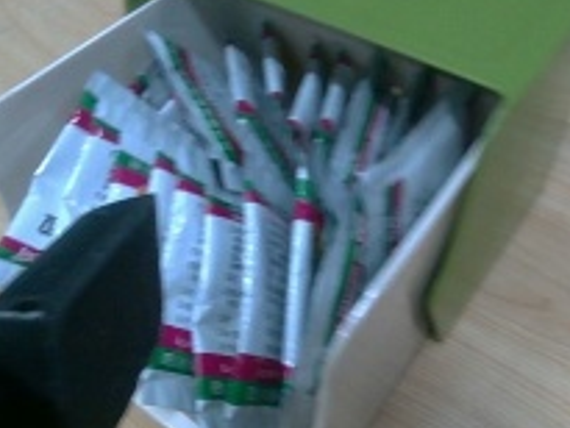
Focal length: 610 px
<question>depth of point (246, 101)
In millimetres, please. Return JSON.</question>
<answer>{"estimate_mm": 215}</answer>
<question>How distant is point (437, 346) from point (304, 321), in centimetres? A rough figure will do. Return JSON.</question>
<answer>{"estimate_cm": 11}</answer>
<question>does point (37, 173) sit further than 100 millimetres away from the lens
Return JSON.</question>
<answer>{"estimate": true}</answer>
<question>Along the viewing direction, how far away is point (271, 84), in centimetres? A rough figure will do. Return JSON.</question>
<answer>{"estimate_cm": 22}</answer>
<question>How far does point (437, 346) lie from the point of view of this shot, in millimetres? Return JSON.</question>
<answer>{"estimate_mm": 253}</answer>
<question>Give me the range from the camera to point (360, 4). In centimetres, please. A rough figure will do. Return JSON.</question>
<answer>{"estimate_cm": 20}</answer>
